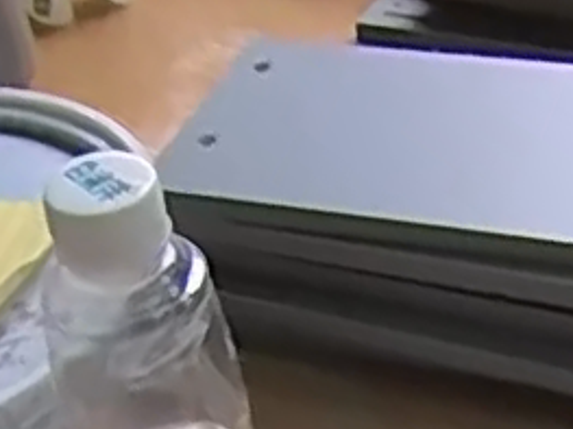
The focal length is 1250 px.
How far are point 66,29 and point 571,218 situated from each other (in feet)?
1.16

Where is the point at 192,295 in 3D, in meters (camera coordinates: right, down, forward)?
(-0.027, 0.023, 0.355)

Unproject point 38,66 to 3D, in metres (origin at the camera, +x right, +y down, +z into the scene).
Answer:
(-0.162, -0.096, 0.828)

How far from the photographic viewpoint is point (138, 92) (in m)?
0.88

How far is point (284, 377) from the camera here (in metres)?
0.52

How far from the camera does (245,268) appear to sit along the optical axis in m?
0.47

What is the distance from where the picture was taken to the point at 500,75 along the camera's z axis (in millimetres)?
697

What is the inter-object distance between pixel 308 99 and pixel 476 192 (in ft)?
0.46

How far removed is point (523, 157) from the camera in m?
0.73

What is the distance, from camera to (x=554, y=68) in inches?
27.99

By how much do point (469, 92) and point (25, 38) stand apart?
28.1 cm

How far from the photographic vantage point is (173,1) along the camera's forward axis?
2.888 feet

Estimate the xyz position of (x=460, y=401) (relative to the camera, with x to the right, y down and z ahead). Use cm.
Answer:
(7.4, 7.9, 52.5)

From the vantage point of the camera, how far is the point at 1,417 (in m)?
0.50

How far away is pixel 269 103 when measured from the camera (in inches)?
24.03
